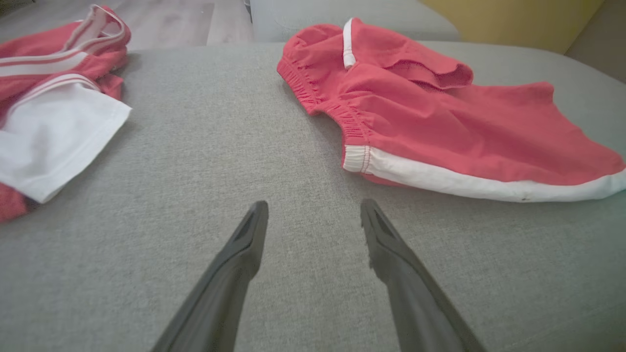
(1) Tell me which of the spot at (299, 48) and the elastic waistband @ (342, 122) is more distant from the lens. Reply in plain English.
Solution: As for the spot at (299, 48) and the elastic waistband @ (342, 122), the farther away is the spot at (299, 48).
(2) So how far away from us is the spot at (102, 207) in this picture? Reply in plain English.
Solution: The spot at (102, 207) sits 16.4 cm from the camera.
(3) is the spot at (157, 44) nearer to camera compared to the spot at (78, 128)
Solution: No.
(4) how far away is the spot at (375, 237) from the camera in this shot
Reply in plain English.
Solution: The spot at (375, 237) has a depth from the camera of 8.1 cm.
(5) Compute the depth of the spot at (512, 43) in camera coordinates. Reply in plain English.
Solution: The spot at (512, 43) appears at a camera distance of 63.3 cm.
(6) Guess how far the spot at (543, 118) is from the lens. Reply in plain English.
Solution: The spot at (543, 118) lies at roughly 25.8 cm from the camera.
